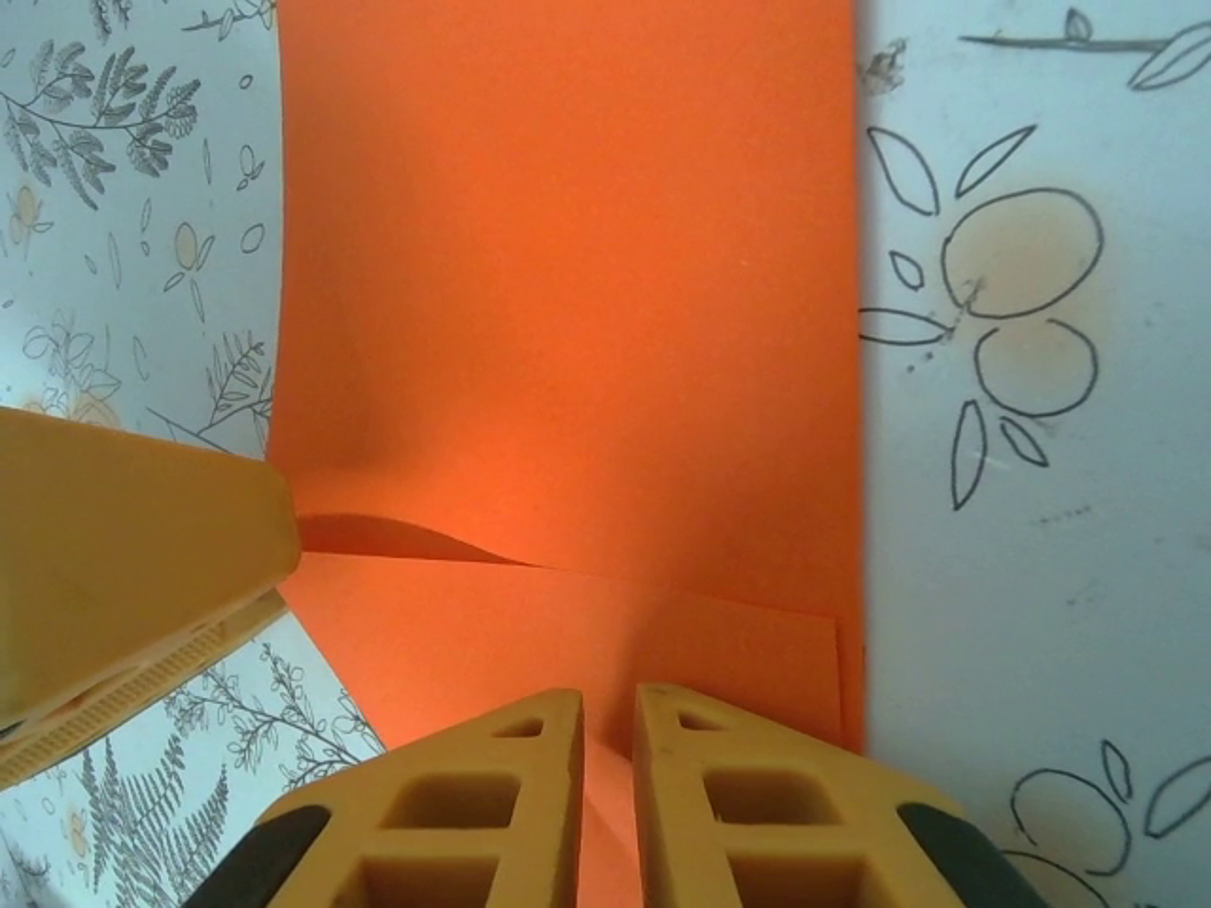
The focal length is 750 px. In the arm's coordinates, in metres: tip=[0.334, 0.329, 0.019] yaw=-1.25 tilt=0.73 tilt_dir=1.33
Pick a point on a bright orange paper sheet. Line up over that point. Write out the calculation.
Bright orange paper sheet: pixel (477, 638)
Going straight down, the gripper lands at: (621, 718)
Gap right in the picture ≈ -0.024 m
Gap up in the picture ≈ 0.006 m
Picture right, in the arm's axes = (cos(yaw), sin(yaw)) = (cos(-1.25), sin(-1.25)) = (0.315, -0.949)
Picture up, in the arm's axes = (-sin(yaw), cos(yaw)) = (0.949, 0.315)
Move = gap right × picture right + gap up × picture up = -0.024 × (0.315, -0.949) + 0.006 × (0.949, 0.315) = (-0.002, 0.025) m
New position = tip + move = (0.334, 0.329) + (-0.002, 0.025) = (0.332, 0.354) m
Distance to move = √((-0.002)² + 0.025²) = 0.025 m
Lined up before moving (within 0.02 m)? 0.025 ≥ 0.02, so no
